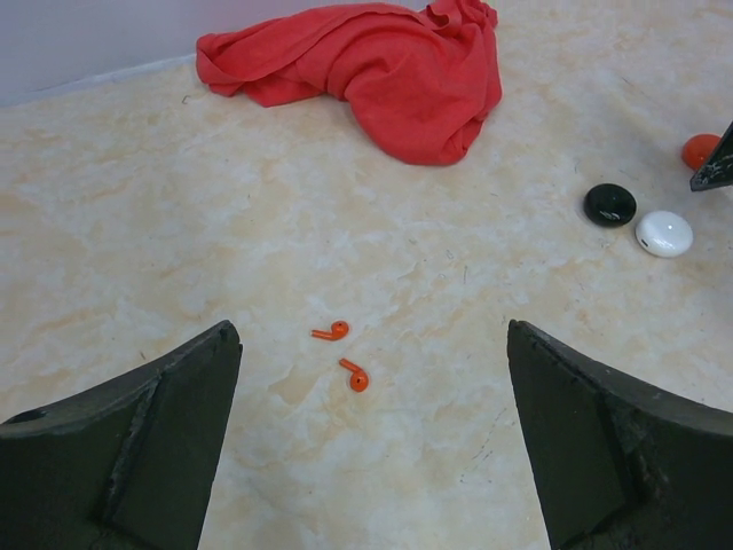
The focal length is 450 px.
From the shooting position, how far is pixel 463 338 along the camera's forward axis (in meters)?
0.390

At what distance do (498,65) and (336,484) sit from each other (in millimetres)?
525

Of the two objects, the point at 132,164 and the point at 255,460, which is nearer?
the point at 255,460

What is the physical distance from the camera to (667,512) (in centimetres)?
6.8

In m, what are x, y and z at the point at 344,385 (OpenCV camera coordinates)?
(-0.023, 0.091, 0.370)

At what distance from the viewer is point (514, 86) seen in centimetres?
55.3

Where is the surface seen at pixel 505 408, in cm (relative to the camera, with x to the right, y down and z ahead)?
(10.7, 10.7, 35.9)

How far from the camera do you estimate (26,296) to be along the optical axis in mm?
414

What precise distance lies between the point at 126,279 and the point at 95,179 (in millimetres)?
142

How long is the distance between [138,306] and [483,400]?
1.040 ft

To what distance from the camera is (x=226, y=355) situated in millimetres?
133

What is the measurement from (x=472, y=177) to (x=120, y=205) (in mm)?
373

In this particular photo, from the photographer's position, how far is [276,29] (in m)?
0.510

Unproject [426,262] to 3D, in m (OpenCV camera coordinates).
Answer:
(0.052, -0.012, 0.428)

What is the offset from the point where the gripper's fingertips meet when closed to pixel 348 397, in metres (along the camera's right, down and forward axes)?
(-0.020, 0.080, 0.216)

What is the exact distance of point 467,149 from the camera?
49.9 cm

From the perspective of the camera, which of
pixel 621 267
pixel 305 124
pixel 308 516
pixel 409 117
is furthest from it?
pixel 305 124

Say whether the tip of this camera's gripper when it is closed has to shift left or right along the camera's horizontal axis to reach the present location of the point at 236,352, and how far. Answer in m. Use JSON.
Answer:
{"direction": "left", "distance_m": 0.045}

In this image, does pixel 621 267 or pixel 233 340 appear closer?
pixel 233 340

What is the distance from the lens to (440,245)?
17.22 inches

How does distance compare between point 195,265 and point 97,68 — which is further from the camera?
point 97,68

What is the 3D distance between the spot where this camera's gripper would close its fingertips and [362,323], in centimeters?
24.9

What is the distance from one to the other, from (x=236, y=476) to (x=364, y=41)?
430 millimetres

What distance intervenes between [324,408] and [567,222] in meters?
0.298

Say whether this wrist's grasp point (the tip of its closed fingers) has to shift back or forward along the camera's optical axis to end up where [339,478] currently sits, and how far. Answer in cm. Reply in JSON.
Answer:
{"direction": "forward", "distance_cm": 18.6}

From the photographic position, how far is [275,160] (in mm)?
494

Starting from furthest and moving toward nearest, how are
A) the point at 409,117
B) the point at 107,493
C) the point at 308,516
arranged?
the point at 409,117 > the point at 308,516 > the point at 107,493
